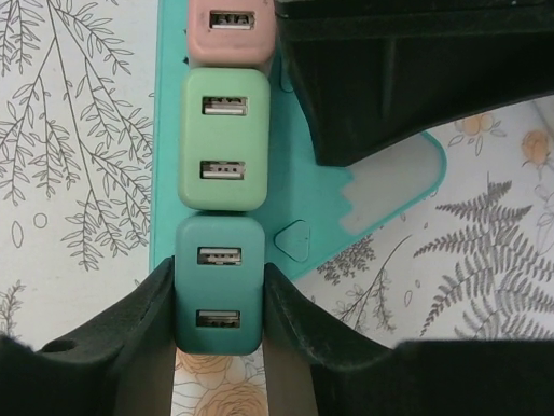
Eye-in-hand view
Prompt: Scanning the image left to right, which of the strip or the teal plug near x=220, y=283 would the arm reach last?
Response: the strip

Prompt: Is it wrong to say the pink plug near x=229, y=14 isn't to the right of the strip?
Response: no

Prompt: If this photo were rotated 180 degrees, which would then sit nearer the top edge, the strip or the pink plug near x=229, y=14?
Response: the strip

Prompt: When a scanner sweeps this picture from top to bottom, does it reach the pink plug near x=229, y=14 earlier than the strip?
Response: yes

